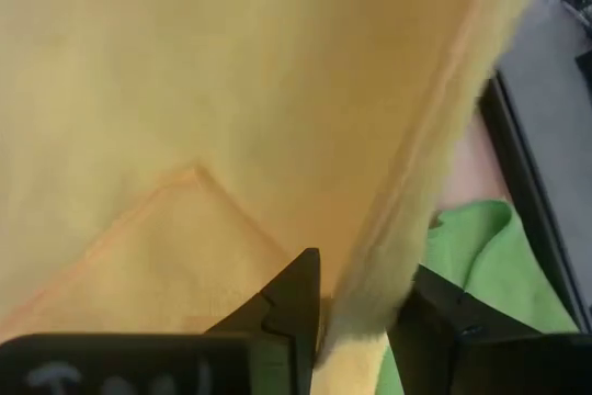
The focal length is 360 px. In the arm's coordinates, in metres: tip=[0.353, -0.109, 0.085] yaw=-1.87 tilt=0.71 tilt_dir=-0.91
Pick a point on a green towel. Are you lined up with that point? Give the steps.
Green towel: pixel (478, 247)
Going straight down, the gripper lands at: (258, 266)
Error right in the image ≈ 0.173 m
Error up in the image ≈ 0.016 m
Image right, in the arm's axes = (cos(yaw), sin(yaw)) = (cos(-1.87), sin(-1.87)) = (-0.295, -0.956)
Image up, in the arm's axes = (-sin(yaw), cos(yaw)) = (0.956, -0.295)
Move = error right × image right + error up × image up = 0.173 × (-0.295, -0.956) + 0.016 × (0.956, -0.295) = (-0.036, -0.170) m
New position = tip + move = (0.353, -0.109) + (-0.036, -0.170) = (0.317, -0.279) m
Distance to move = √((-0.036)² + (-0.170)²) = 0.174 m
Lined up (within 0.02 m)? 0.174 ≥ 0.02, so no
